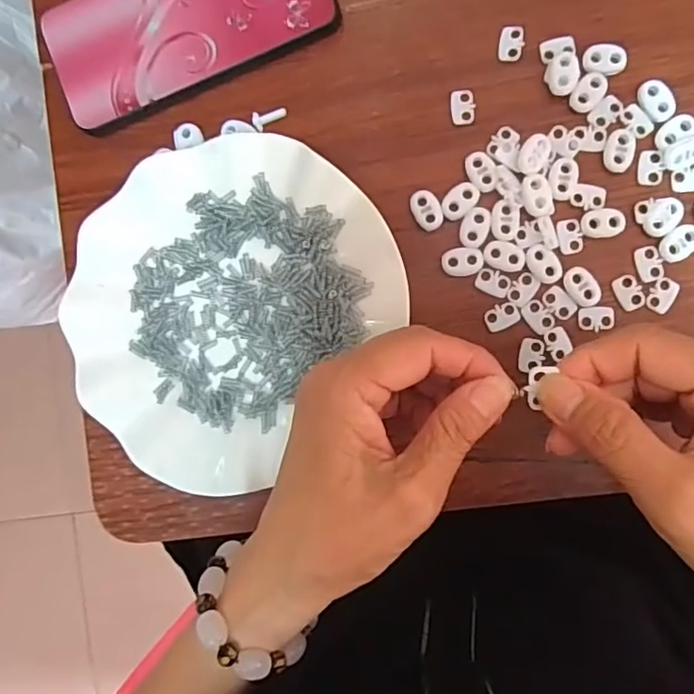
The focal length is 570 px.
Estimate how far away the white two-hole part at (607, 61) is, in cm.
30.7
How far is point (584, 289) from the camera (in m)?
0.305
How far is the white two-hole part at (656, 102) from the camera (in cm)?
30.4
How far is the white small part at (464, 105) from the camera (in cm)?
31.5
